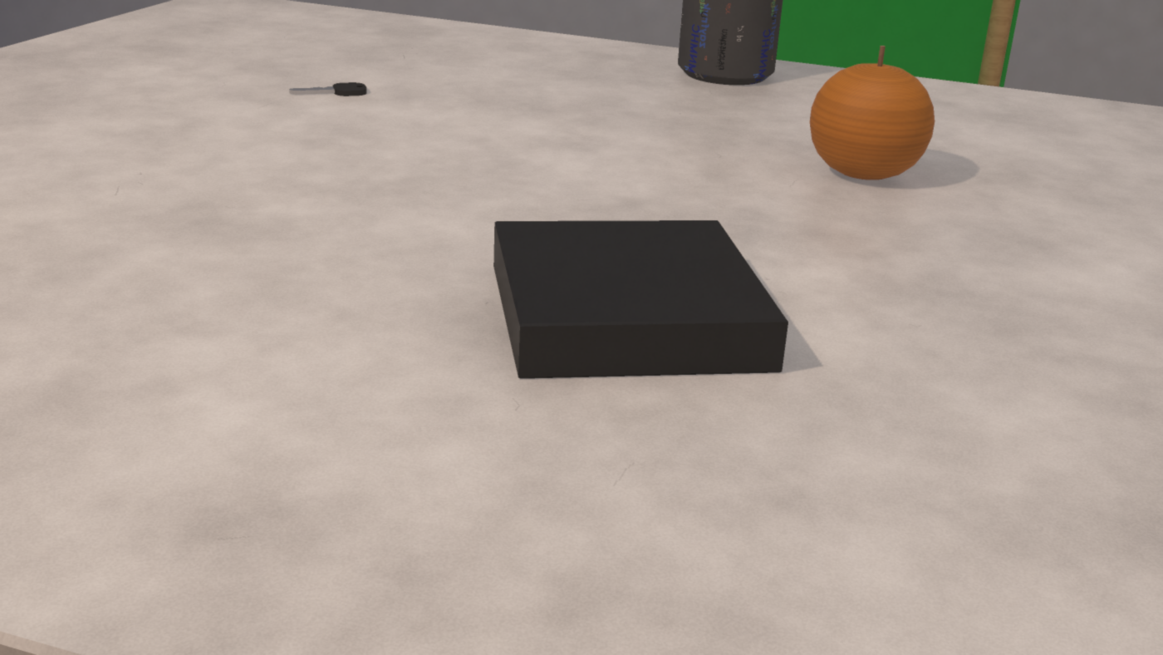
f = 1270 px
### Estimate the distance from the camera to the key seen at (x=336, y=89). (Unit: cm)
approximately 76.2 cm

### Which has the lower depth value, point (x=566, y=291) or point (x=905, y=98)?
point (x=566, y=291)

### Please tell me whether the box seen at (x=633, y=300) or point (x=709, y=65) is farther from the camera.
point (x=709, y=65)

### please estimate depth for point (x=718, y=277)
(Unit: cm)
approximately 47.8 cm

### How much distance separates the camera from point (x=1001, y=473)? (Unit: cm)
approximately 39.9 cm

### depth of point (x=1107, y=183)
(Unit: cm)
approximately 68.1 cm

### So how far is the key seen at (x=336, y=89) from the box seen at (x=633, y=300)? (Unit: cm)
approximately 37.4 cm

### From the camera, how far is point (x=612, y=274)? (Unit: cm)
approximately 47.5 cm

